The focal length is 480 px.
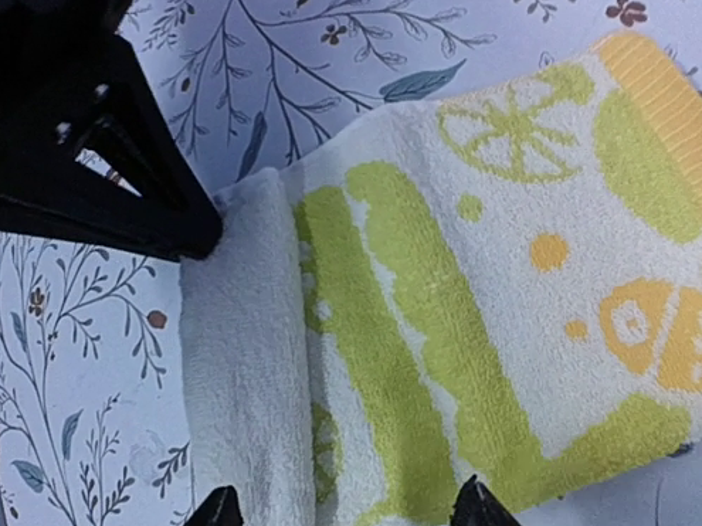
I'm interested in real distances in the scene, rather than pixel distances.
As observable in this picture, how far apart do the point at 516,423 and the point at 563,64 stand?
11.4 centimetres

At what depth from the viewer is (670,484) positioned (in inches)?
4.39

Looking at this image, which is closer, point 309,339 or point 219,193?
point 309,339

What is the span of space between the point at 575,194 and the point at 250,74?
150mm

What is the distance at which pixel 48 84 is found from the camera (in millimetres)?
112

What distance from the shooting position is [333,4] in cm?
20.0

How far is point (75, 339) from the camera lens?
20.5cm

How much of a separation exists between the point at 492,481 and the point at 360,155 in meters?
0.11

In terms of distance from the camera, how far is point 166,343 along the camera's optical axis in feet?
0.60

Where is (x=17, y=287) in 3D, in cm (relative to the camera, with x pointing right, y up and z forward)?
(-19.3, -1.4, 23.4)

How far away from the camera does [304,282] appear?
6.15 inches

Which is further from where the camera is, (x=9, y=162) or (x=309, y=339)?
(x=309, y=339)

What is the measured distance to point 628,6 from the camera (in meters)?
0.15

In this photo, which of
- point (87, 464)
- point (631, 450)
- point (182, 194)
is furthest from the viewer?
point (87, 464)

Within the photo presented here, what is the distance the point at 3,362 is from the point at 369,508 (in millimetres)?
227

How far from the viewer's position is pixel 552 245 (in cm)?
12.8

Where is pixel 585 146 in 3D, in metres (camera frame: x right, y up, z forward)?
(0.070, 0.035, 0.131)

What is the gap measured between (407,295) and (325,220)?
0.04 m

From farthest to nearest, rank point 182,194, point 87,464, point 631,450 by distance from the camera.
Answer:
point 87,464 > point 182,194 > point 631,450

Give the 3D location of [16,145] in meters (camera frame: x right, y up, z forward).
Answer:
(-0.086, 0.030, 0.102)

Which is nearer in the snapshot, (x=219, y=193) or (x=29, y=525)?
(x=219, y=193)

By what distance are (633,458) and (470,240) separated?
0.251 ft

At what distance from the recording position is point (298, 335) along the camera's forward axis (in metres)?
0.14
